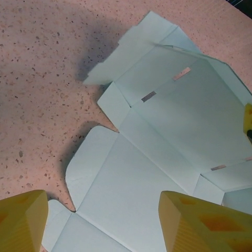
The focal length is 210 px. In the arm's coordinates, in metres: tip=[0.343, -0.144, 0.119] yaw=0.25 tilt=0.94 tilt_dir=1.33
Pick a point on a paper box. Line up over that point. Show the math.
Paper box: at (158, 152)
Where the gripper would land: (36, 196)
Gap right in the picture ≈ 0.155 m
Gap up in the picture ≈ 0.056 m
Picture right, in the arm's axes = (cos(yaw), sin(yaw)) = (cos(0.25), sin(0.25)) = (0.969, 0.247)
Picture up, in the arm's axes = (-sin(yaw), cos(yaw)) = (-0.247, 0.969)
Move = gap right × picture right + gap up × picture up = 0.155 × (0.969, 0.247) + 0.056 × (-0.247, 0.969) = (0.136, 0.093) m
Target = tip + move = (0.343, -0.144) + (0.136, 0.093) = (0.479, -0.051) m
Distance to move = √(0.136² + 0.093²) = 0.165 m
Lined up to begin with (within 0.02 m)? 0.165 ≥ 0.02, so no
